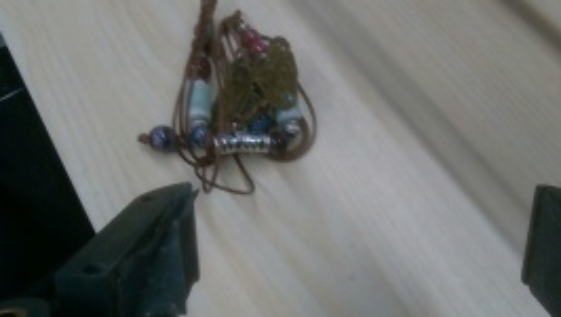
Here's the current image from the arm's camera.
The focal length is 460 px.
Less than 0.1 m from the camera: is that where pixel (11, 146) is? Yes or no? No.
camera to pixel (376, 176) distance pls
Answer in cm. 15.5 cm.
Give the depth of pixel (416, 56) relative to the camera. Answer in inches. 6.8 in.
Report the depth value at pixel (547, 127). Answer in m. 0.156 m.
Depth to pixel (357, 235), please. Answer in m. 0.148 m.
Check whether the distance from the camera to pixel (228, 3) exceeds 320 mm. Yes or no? No.
